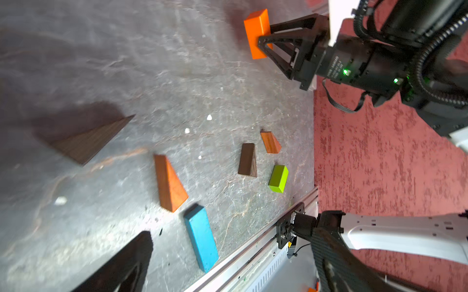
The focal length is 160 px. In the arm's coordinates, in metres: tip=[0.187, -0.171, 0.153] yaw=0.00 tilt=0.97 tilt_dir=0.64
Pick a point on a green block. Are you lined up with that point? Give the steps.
Green block: pixel (278, 179)
Spot straight below the gripper: (137, 196)
Offset right in the image ≈ 0.318 m
Offset up in the image ≈ -0.017 m (measured in the arm's xy plane; from this camera angle, the point appears above the landing spot)
Image right, in the arm's axes = (cos(yaw), sin(yaw)) = (cos(0.00), sin(0.00)) = (1.000, 0.000)
Image up, in the arm's axes = (-sin(yaw), cos(yaw)) = (0.000, 1.000)
Move = offset right · image right + offset up · image up = 0.318 · (1.000, 0.000) + (-0.017) · (0.000, 1.000) = (0.318, -0.017) m
New position = tip + move = (0.187, -0.171) + (0.318, -0.017) = (0.505, -0.188) m
Distance to move = √(0.318² + (-0.017)²) = 0.318 m
Lined up (within 0.02 m)? 0.318 ≥ 0.02, so no
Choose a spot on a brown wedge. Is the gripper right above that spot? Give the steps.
Brown wedge: pixel (169, 184)
Spot straight below the gripper: (137, 196)
Offset right in the image ≈ 0.023 m
Offset up in the image ≈ 0.012 m
Image right, in the arm's axes = (cos(yaw), sin(yaw)) = (cos(0.00), sin(0.00)) = (1.000, 0.000)
Image up, in the arm's axes = (-sin(yaw), cos(yaw)) = (0.000, 1.000)
Move = offset right · image right + offset up · image up = 0.023 · (1.000, 0.000) + 0.012 · (0.000, 1.000) = (0.023, 0.012) m
New position = tip + move = (0.187, -0.171) + (0.023, 0.012) = (0.210, -0.159) m
Distance to move = √(0.023² + 0.012²) = 0.026 m
Lined up (within 0.02 m)? 0.026 ≥ 0.02, so no
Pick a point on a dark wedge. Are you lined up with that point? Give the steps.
Dark wedge: pixel (89, 141)
Spot straight below the gripper: (137, 196)
Offset right in the image ≈ -0.048 m
Offset up in the image ≈ 0.055 m
Image right, in the arm's axes = (cos(yaw), sin(yaw)) = (cos(0.00), sin(0.00)) = (1.000, 0.000)
Image up, in the arm's axes = (-sin(yaw), cos(yaw)) = (0.000, 1.000)
Move = offset right · image right + offset up · image up = -0.048 · (1.000, 0.000) + 0.055 · (0.000, 1.000) = (-0.048, 0.055) m
New position = tip + move = (0.187, -0.171) + (-0.048, 0.055) = (0.139, -0.116) m
Distance to move = √((-0.048)² + 0.055²) = 0.073 m
Lined up (within 0.02 m)? 0.073 ≥ 0.02, so no
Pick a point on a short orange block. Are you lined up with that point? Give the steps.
Short orange block: pixel (255, 33)
Spot straight below the gripper: (137, 196)
Offset right in the image ≈ 0.147 m
Offset up in the image ≈ 0.227 m
Image right, in the arm's axes = (cos(yaw), sin(yaw)) = (cos(0.00), sin(0.00)) = (1.000, 0.000)
Image up, in the arm's axes = (-sin(yaw), cos(yaw)) = (0.000, 1.000)
Move = offset right · image right + offset up · image up = 0.147 · (1.000, 0.000) + 0.227 · (0.000, 1.000) = (0.147, 0.227) m
New position = tip + move = (0.187, -0.171) + (0.147, 0.227) = (0.334, 0.056) m
Distance to move = √(0.147² + 0.227²) = 0.270 m
Lined up (within 0.02 m)? 0.270 ≥ 0.02, so no
